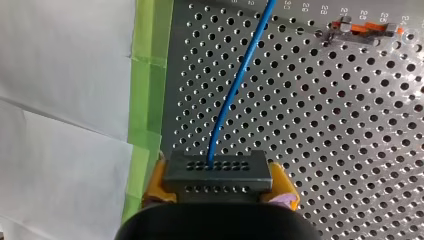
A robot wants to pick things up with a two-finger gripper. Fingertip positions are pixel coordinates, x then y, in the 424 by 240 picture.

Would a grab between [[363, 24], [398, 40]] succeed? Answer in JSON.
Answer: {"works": false, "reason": "finger_hits_object"}

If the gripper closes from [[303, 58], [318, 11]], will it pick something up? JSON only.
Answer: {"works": false, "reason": "slips"}

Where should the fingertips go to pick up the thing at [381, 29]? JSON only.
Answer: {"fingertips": [[353, 53], [365, 2]]}

